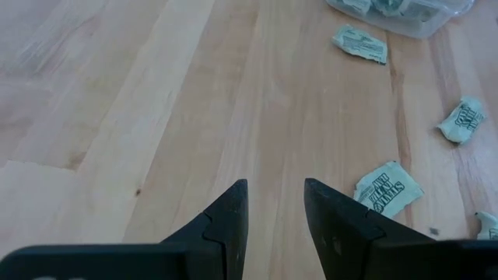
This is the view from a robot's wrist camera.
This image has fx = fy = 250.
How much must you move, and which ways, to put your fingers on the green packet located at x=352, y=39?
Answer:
90 millimetres right, then 67 millimetres up, then 174 millimetres forward
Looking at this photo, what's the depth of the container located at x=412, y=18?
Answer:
265 millimetres
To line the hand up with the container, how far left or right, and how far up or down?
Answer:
161 millimetres right, then 89 millimetres up
